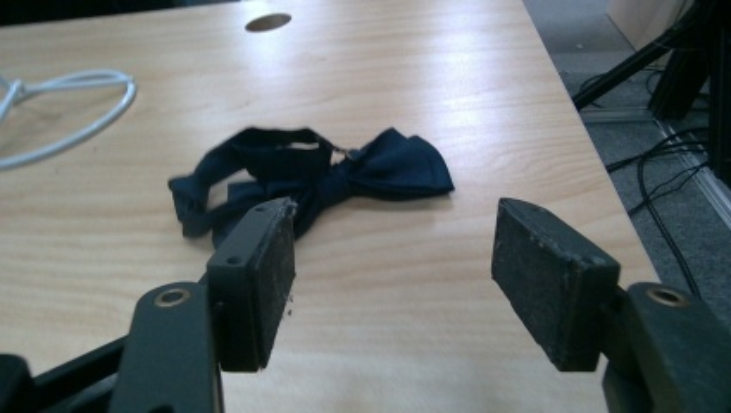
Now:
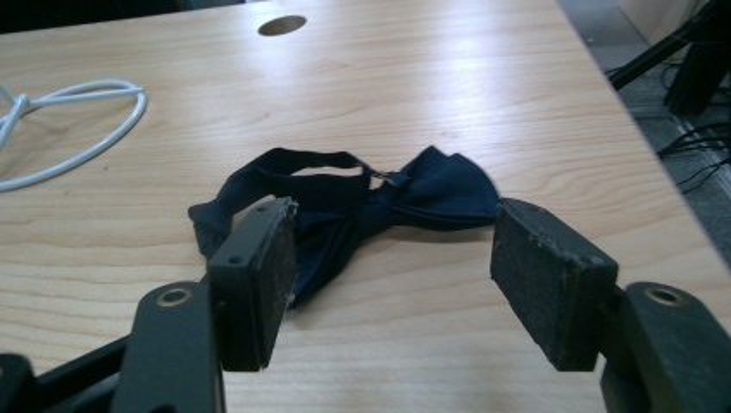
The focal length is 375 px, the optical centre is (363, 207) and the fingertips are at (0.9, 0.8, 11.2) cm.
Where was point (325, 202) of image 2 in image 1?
[289, 173]
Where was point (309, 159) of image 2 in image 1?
[278, 136]
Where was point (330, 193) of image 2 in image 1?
[294, 165]
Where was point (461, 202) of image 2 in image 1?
[413, 175]
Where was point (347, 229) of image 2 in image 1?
[308, 197]
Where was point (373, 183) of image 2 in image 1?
[334, 157]
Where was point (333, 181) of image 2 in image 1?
[297, 155]
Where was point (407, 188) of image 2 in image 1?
[365, 162]
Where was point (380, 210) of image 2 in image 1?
[339, 181]
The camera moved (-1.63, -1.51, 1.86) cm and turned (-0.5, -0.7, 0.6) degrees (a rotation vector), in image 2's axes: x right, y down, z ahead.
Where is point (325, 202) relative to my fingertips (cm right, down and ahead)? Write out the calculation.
In image 1: (289, 173)
Lens distortion: small
With the camera's turn undone = (289, 173) rotated by (0.5, 0.7, -0.6) degrees = (293, 171)
Disparity in x = 293 - 325 = -32 px
Pixels from centre = 293 - 363 = -70 px
Depth = (focal length * move right - pixels from centre * move ahead) / disparity = (375 * (-1.63) - (-70) * 1.86) / (-32) = (-611.25 - (-130.2)) / (-32) = -481.05 / (-32) = 15.0 cm
Right of the camera = (x - centre x) * depth / focal length = (325 - 363) * 15.0 / 375 = -1.5 cm
Down from the camera = (y - centre y) * depth / focal length = (202 - 207) * 15.0 / 375 = -0.2 cm
From the fingertips = (right, down, depth) - fingertips = (-1.5, -0.2, 15.0) - (0.9, 0.8, 11.2) = (-2.4, -1.0, 3.8) cm
Between the fingers? no
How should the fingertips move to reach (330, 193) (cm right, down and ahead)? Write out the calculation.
In image 1: (294, 165)
Lens distortion: small
With the camera's turn undone = (294, 165) rotated by (0.5, 0.7, -0.6) degrees = (298, 162)
Disparity in x = 298 - 330 = -32 px
Pixels from centre = 298 - 363 = -65 px
Depth = (focal length * move right - pixels from centre * move ahead) / disparity = (375 * (-1.63) - (-65) * 1.86) / (-32) = (-611.25 - (-120.9)) / (-32) = -490.35 / (-32) = 15.3 cm
Right of the camera = (x - centre x) * depth / focal length = (330 - 363) * 15.3 / 375 = -1.3 cm
Down from the camera = (y - centre y) * depth / focal length = (193 - 207) * 15.3 / 375 = -0.6 cm
From the fingertips = (right, down, depth) - fingertips = (-1.3, -0.6, 15.3) - (0.9, 0.8, 11.2) = (-2.2, -1.4, 4.1) cm
Between the fingers? no
